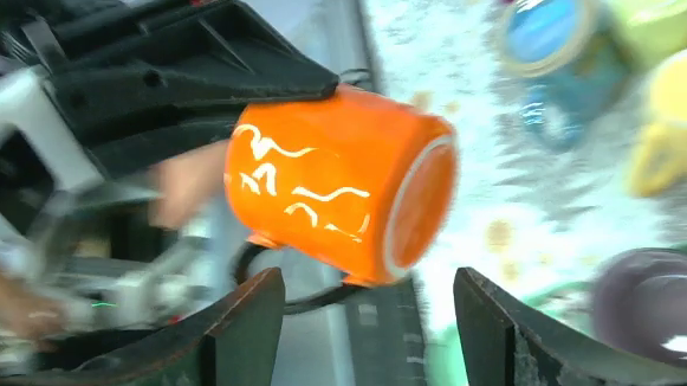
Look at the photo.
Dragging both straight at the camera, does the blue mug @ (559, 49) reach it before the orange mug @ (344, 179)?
No.

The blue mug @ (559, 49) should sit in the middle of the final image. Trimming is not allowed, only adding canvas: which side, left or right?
Right.

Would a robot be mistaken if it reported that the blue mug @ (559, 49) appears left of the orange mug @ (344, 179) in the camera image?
Yes.

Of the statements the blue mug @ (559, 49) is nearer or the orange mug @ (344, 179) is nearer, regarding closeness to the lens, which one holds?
The orange mug is nearer.

